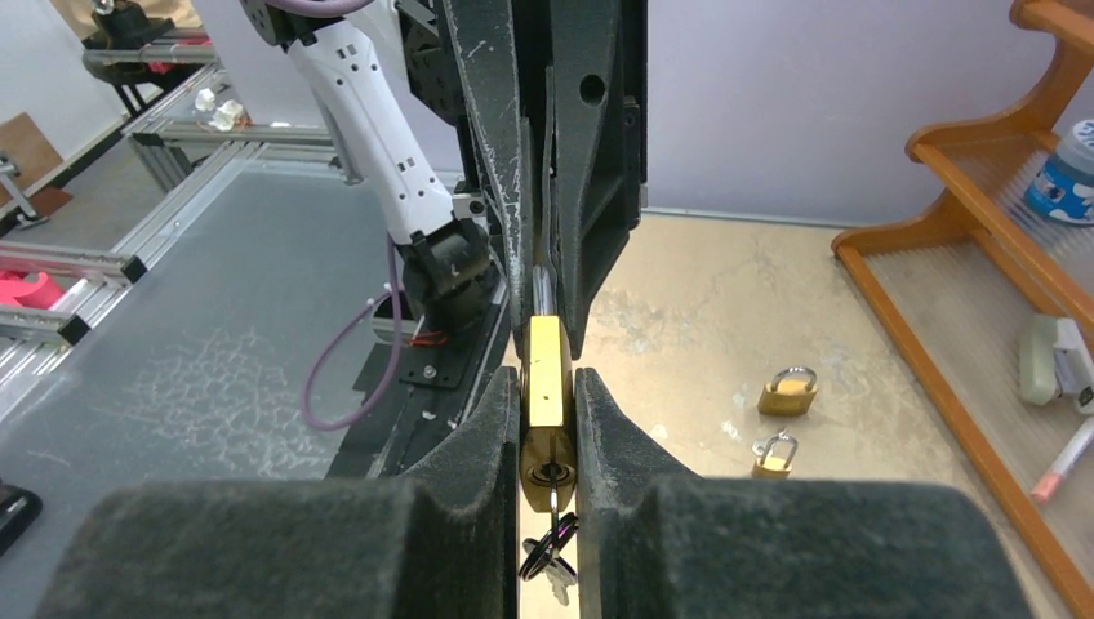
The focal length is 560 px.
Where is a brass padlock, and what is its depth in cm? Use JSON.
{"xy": [787, 393], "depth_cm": 53.2}
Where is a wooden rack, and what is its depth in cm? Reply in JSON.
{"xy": [974, 239], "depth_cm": 68.7}
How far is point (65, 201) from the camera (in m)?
2.40
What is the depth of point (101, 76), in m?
1.52
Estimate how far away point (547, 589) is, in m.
0.47
